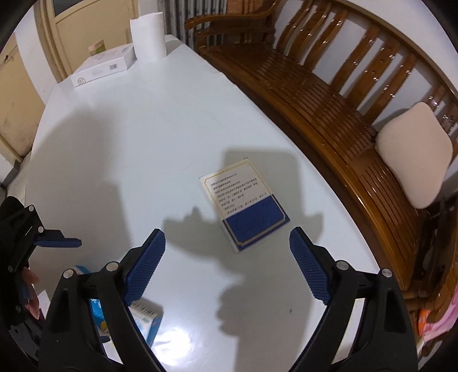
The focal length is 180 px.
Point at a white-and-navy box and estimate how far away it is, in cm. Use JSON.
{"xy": [250, 212], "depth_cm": 16.6}
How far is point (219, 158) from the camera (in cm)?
21.4
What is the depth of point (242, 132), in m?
0.236
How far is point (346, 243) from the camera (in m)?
0.175
